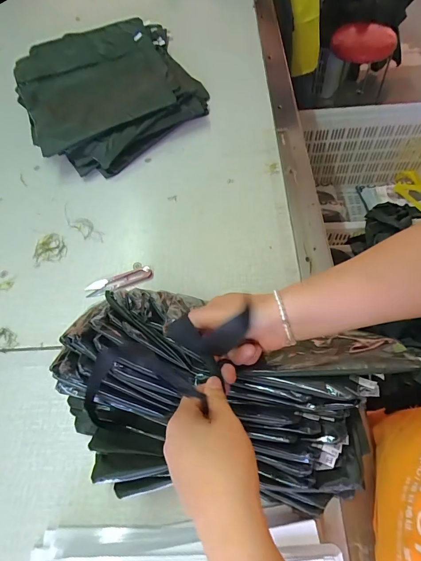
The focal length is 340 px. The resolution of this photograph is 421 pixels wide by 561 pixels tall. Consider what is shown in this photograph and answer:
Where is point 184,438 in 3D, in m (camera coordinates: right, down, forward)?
(-0.018, 0.111, 0.237)

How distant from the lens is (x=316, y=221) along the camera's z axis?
0.540 m

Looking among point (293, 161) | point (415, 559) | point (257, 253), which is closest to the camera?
point (415, 559)

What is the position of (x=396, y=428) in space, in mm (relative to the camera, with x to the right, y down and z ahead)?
(206, 164, 373)

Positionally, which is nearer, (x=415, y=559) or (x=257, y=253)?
(x=415, y=559)

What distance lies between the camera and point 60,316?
0.502 meters

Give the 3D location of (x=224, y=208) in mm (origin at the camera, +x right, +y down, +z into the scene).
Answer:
(24, -124, 580)

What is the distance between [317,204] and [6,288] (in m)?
0.517

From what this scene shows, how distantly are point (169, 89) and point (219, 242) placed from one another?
32.5cm

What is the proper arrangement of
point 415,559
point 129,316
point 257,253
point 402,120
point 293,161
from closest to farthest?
point 415,559 → point 129,316 → point 257,253 → point 293,161 → point 402,120

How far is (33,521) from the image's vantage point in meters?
0.385

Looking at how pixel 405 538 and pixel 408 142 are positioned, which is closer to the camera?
pixel 405 538

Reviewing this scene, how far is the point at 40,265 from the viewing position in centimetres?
54.5

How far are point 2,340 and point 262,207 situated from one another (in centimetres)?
45.4

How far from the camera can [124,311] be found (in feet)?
1.268

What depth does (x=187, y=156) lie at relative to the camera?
634mm

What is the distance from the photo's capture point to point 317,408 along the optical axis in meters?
0.329

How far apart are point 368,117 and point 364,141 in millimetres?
111

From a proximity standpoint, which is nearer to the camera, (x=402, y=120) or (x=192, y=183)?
(x=192, y=183)

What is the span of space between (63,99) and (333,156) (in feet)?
3.811

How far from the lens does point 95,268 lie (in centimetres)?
53.4

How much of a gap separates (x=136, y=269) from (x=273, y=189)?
27.7 cm

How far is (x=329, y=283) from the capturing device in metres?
0.307
